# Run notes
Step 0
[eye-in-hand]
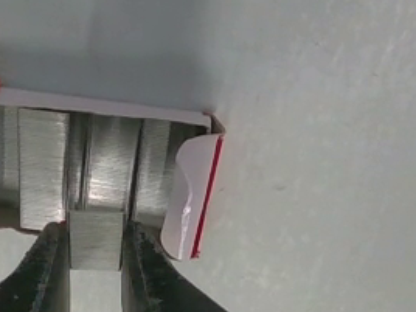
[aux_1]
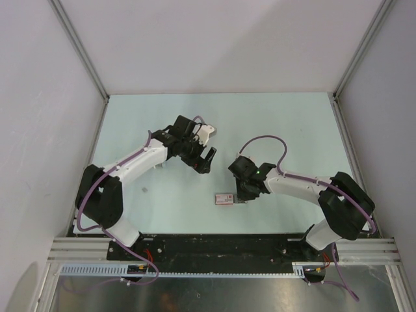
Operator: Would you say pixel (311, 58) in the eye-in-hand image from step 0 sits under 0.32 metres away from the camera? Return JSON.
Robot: {"estimate": true}
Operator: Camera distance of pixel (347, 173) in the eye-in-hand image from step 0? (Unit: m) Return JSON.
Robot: {"estimate_m": 0.156}
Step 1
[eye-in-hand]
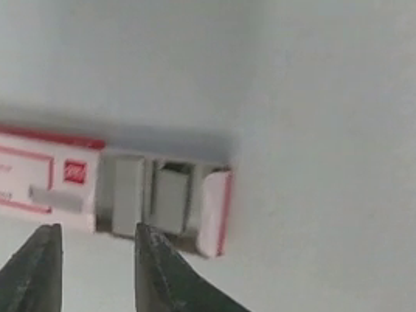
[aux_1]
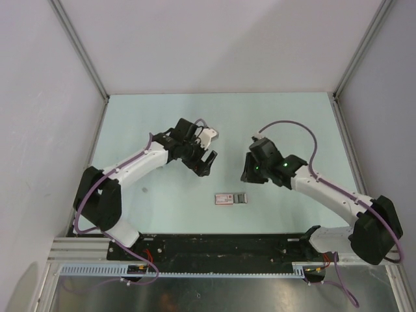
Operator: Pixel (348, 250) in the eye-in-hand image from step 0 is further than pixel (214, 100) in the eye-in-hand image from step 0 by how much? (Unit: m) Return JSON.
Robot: {"estimate_m": 0.022}
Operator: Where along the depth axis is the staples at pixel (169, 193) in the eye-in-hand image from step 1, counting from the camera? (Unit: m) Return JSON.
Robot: {"estimate_m": 0.248}
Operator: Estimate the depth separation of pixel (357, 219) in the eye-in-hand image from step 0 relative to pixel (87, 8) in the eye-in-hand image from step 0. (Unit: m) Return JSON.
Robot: {"estimate_m": 0.029}
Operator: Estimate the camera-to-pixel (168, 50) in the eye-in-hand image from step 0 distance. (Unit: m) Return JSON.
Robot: {"estimate_m": 0.139}
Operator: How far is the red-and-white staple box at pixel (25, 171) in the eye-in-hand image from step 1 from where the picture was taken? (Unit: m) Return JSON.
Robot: {"estimate_m": 0.254}
